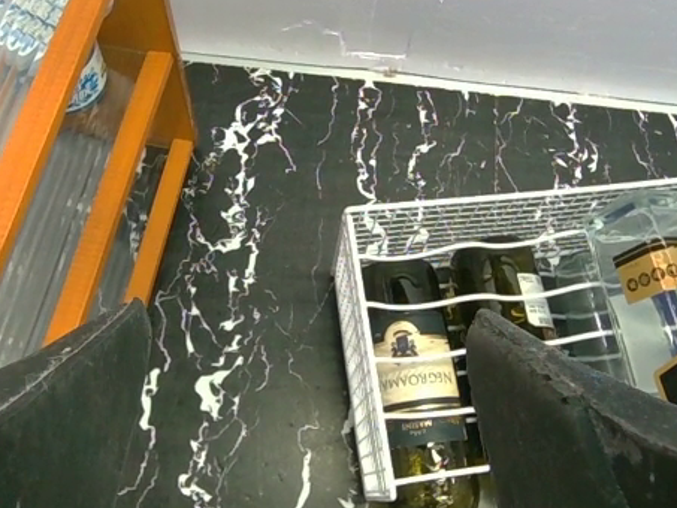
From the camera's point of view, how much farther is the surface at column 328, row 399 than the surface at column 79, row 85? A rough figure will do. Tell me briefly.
By about 0.11 metres.
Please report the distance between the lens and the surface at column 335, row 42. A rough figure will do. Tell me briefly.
About 0.69 metres.
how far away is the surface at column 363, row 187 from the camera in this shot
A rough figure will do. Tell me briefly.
The surface at column 363, row 187 sits about 0.65 metres away.
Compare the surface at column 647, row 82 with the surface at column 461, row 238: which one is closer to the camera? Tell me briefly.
The surface at column 461, row 238 is the nearer one.
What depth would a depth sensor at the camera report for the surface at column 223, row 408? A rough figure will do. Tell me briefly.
Roughly 0.56 metres from the viewpoint.
